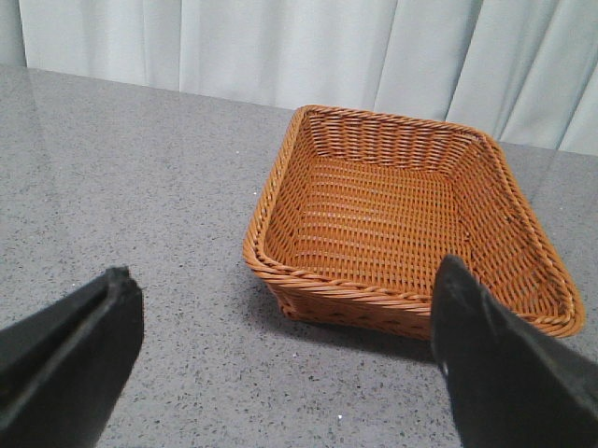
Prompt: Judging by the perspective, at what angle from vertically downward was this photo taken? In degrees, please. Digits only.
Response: 55

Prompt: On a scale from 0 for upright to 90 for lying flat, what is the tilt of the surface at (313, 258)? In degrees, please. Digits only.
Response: 89

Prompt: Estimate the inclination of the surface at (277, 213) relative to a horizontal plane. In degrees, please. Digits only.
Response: 65

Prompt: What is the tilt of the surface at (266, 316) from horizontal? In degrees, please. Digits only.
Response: 0

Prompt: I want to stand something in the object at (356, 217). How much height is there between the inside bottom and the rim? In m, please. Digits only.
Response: 0.058

